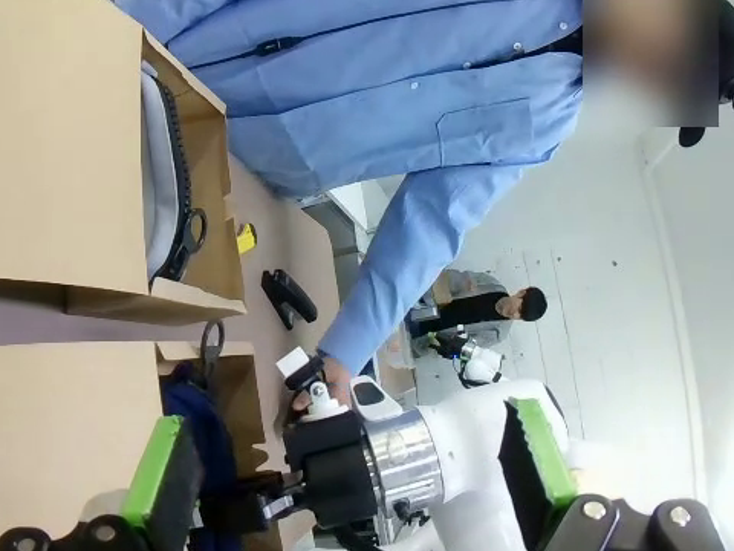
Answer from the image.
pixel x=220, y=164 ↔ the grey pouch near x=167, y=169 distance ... 6 in.
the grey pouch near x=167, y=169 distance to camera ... 17 in.
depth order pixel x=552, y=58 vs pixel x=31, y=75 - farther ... Pixel x=552, y=58.
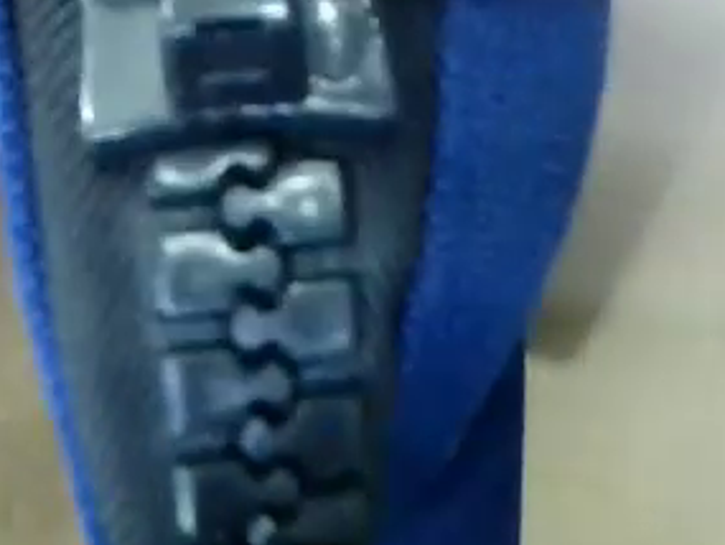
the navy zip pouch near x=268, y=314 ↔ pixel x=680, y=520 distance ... 5 in.
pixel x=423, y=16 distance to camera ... 3 in.
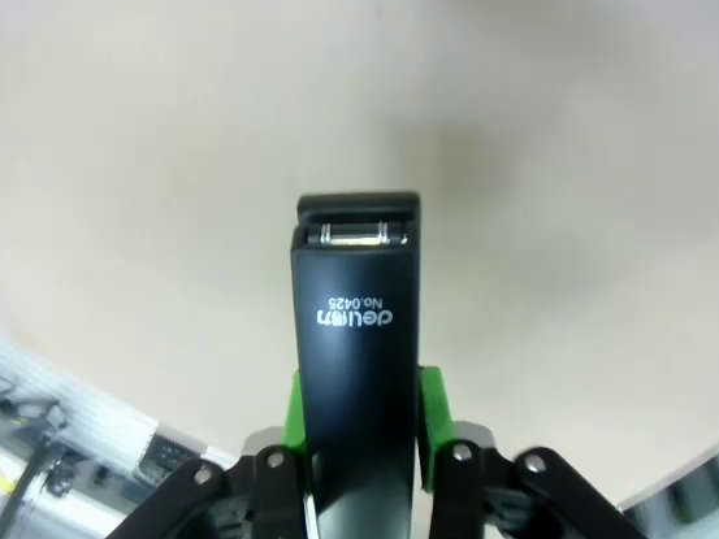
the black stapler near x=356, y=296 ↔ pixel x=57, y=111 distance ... 9 in.
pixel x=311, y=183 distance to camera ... 9 in.
